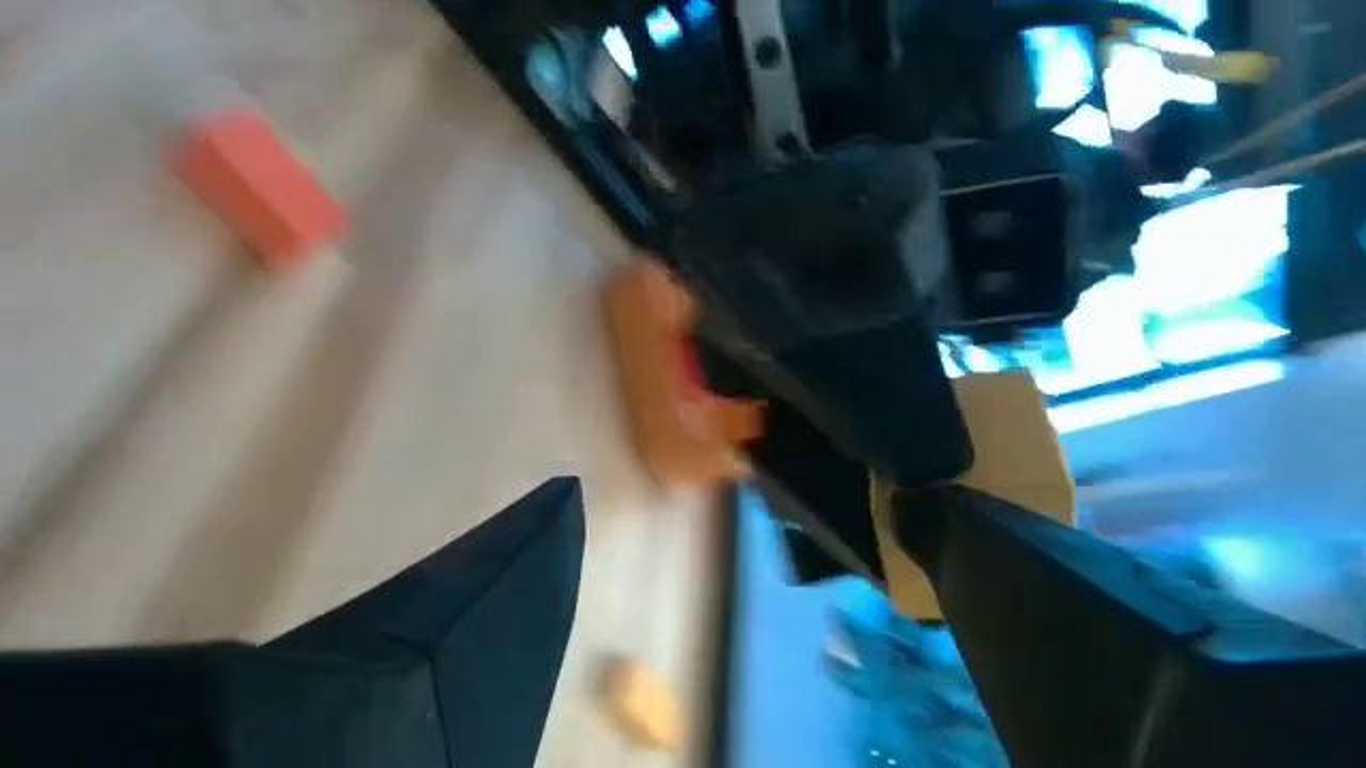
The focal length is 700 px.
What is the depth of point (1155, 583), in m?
0.07
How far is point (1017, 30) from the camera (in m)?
0.20
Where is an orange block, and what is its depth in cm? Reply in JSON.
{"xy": [240, 169], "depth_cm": 27.8}
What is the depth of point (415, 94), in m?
0.41
